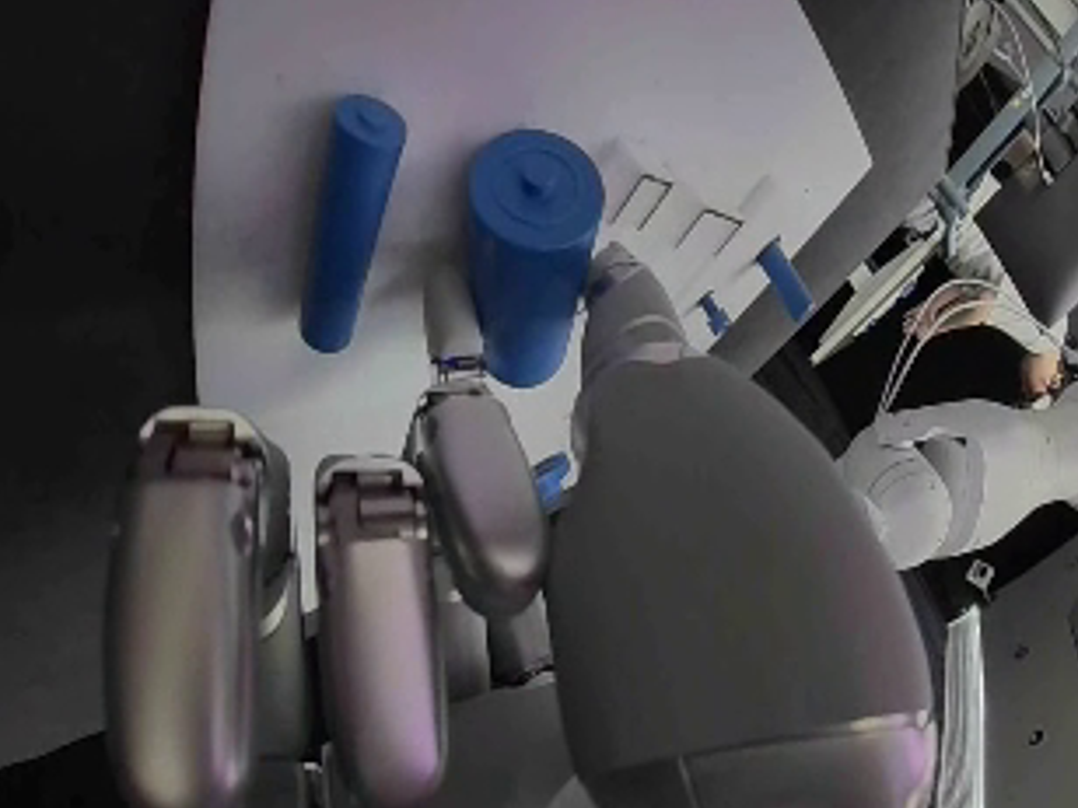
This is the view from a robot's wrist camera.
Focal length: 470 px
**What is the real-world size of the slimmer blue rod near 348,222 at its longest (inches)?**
2.0 inches

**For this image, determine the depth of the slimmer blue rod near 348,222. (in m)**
0.085 metres

